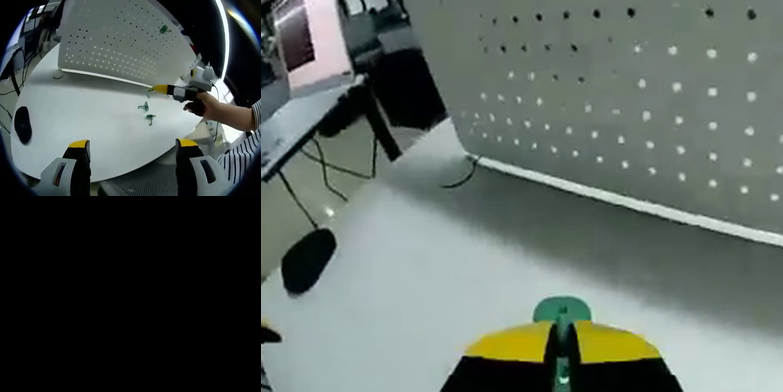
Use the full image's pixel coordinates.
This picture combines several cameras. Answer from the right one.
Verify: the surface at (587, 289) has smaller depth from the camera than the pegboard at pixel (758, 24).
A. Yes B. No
B. No
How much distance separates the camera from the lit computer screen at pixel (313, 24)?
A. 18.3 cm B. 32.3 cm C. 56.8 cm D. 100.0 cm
C. 56.8 cm
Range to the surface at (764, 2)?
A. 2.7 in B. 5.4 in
B. 5.4 in
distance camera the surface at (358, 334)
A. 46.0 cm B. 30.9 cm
B. 30.9 cm
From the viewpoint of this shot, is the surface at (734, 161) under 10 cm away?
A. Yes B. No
B. No
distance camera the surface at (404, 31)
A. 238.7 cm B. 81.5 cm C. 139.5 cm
A. 238.7 cm
